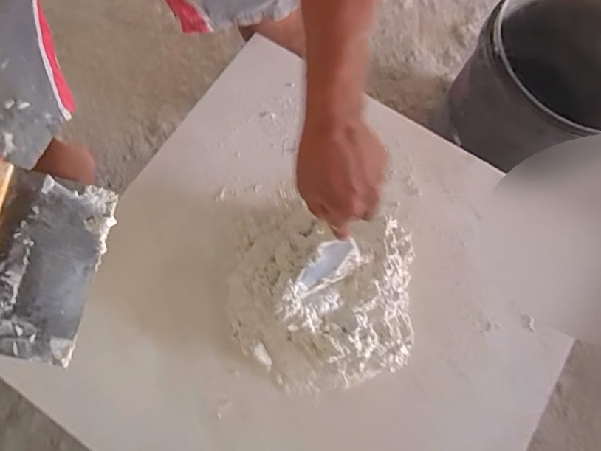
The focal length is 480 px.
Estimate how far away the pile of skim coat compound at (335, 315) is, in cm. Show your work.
Opposite edges: (299, 203), (299, 392)
True size ≈ 22.5 cm
Apparent size = 392 − 203 = 189 px
Depth = focal length × true size ÷ apparent size = 480 × 22.5 ÷ 189 = 57.1 cm
